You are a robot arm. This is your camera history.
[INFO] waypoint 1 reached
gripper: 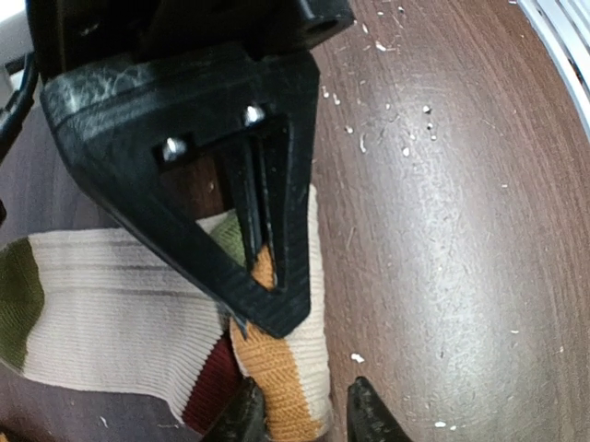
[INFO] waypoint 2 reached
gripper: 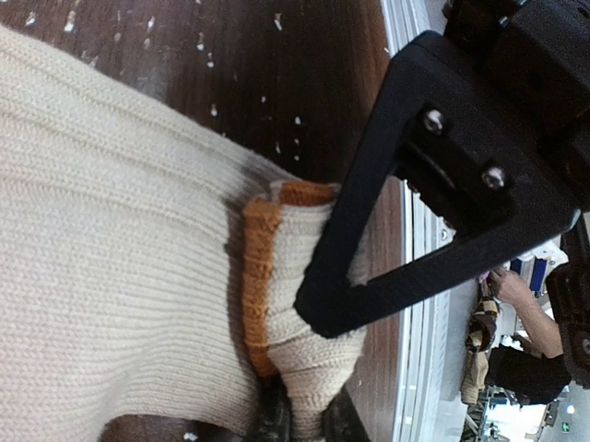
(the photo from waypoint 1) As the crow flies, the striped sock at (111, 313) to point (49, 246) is 5.7 centimeters.
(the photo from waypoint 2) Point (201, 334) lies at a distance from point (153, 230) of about 2.8 centimeters.
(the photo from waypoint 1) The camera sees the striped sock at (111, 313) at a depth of 12.2 centimeters.
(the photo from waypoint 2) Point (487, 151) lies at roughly 6.5 centimeters from the camera.
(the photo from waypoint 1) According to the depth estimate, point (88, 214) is 13.0 centimeters from the camera.
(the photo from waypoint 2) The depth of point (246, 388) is 7.8 centimeters.
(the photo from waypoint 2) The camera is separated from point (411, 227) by 20.1 centimeters.
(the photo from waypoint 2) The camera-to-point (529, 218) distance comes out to 6.2 centimeters.
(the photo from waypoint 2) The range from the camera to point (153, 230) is 5.9 centimeters.
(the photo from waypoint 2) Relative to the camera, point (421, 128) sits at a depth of 7.4 centimeters.
